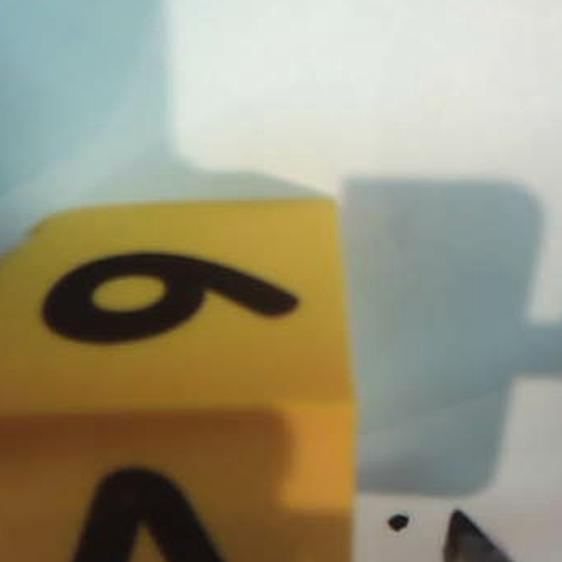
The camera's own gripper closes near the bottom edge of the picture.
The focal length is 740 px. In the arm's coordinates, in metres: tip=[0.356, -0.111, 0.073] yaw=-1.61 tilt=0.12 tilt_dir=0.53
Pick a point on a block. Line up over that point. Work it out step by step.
Block: at (113, 442)
Where the gripper would land: (179, 537)
Gap right in the picture ≈ -0.004 m
Gap up in the picture ≈ 0.025 m
Picture right, in the arm's axes = (cos(yaw), sin(yaw)) = (cos(-1.61), sin(-1.61)) = (-0.039, -0.999)
Picture up, in the arm's axes = (-sin(yaw), cos(yaw)) = (0.999, -0.039)
Move = gap right × picture right + gap up × picture up = -0.004 × (-0.039, -0.999) + 0.025 × (0.999, -0.039) = (0.025, 0.003) m
Target = tip + move = (0.356, -0.111) + (0.025, 0.003) = (0.381, -0.108) m
Distance to move = √(0.025² + 0.003²) = 0.025 m
Lined up to begin with (within 0.02 m)? 0.025 ≥ 0.02, so no
